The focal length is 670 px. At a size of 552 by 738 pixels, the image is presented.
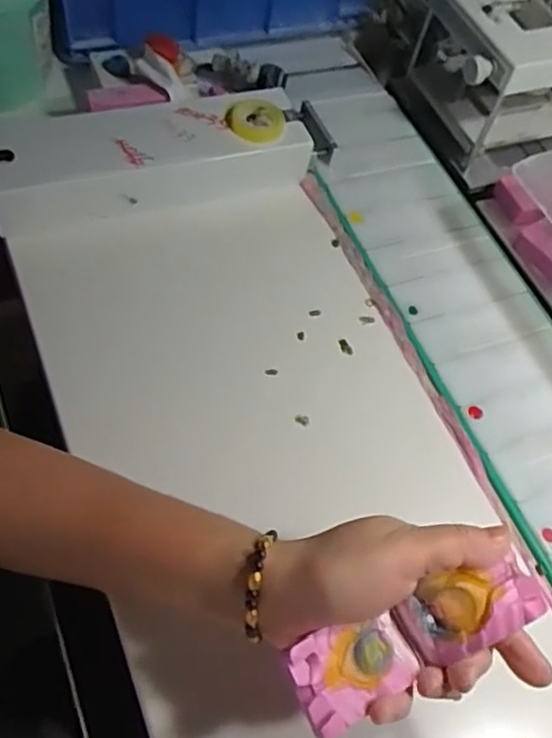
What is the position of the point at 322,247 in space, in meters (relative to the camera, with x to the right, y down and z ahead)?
(0.038, -0.098, 0.552)

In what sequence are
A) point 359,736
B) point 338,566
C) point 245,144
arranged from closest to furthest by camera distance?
1. point 338,566
2. point 359,736
3. point 245,144

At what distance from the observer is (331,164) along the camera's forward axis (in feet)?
1.925

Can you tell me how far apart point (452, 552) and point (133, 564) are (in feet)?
0.506

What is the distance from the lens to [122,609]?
374 millimetres

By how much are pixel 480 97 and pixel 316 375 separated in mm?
322

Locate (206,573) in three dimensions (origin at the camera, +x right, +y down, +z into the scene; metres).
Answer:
(-0.033, 0.098, 0.317)

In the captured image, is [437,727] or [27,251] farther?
[27,251]

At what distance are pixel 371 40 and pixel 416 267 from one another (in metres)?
0.313

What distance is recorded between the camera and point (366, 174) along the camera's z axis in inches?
23.35

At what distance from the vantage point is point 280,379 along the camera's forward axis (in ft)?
1.580

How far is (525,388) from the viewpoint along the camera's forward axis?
0.496 meters

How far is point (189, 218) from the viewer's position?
1.787 ft

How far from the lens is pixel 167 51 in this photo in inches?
21.93

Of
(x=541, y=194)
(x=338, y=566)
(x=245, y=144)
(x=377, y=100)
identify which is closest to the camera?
(x=338, y=566)

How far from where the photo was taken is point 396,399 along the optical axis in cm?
48.6

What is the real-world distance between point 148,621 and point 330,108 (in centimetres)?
48.1

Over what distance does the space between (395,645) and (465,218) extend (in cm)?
39.0

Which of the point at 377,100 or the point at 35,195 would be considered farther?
the point at 377,100

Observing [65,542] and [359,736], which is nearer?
[65,542]

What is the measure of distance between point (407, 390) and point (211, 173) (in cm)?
22.7

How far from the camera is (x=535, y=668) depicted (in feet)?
1.026

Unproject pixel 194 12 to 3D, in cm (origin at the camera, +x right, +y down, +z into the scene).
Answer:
(-7.5, -32.2, 62.2)
